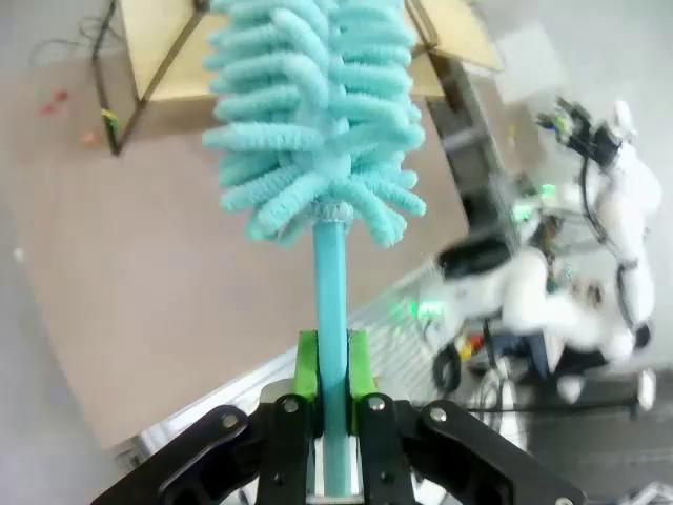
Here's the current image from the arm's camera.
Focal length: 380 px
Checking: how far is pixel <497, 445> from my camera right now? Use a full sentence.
From where the picture was taken, pixel <497, 445> is about 8.7 cm away.

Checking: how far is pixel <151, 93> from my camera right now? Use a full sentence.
From where the picture was taken, pixel <151, 93> is about 38.9 cm away.

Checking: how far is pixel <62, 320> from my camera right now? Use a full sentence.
From where the picture was taken, pixel <62, 320> is about 43.0 cm away.

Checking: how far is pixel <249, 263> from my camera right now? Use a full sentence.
From where the picture was taken, pixel <249, 263> is about 66.0 cm away.

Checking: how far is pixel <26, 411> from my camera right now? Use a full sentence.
From where the picture was taken, pixel <26, 411> is about 89.9 cm away.

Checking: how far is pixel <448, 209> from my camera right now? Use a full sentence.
From where the picture was taken, pixel <448, 209> is about 117.5 cm away.

